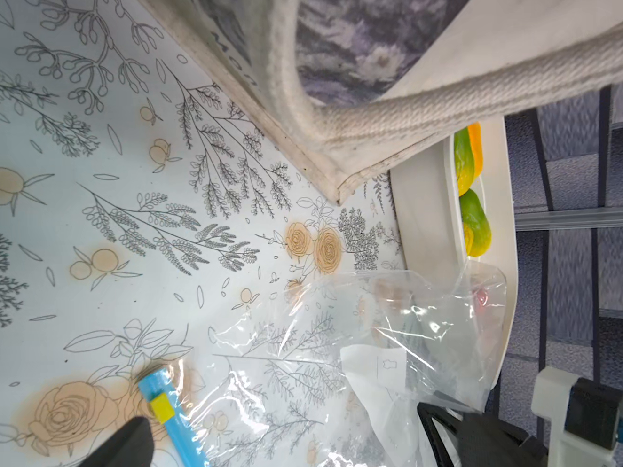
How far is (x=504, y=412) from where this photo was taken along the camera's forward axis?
0.735 meters

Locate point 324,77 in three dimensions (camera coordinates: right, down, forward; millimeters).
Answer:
(6, -64, 145)

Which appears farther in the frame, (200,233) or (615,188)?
(615,188)

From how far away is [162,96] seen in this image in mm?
182

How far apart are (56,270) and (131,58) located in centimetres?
10.9

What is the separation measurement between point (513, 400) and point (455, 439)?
22.66 inches

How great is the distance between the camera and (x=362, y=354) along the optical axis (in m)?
0.330

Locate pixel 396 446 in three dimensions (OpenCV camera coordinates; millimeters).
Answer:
(104, 246, 381)

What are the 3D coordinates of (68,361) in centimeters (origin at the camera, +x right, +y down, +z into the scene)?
(-11.3, 5.6, 14.0)

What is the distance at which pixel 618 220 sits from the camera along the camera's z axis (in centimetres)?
75.2

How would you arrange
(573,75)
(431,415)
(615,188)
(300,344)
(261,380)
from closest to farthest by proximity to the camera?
(573,75)
(261,380)
(300,344)
(431,415)
(615,188)

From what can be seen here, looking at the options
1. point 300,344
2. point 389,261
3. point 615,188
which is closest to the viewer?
point 300,344

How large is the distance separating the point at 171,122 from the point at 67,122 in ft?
0.169

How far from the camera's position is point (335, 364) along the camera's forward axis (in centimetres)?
29.6

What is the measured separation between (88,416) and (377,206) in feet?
1.006

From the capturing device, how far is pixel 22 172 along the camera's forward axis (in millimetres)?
133

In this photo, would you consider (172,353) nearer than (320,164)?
Yes

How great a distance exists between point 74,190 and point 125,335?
2.82 inches

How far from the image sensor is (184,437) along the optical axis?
17.7 centimetres

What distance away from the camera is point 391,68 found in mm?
144

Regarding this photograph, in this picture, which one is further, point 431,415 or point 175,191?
point 431,415

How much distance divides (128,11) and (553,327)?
93.5cm

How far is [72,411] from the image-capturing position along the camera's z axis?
0.460 ft
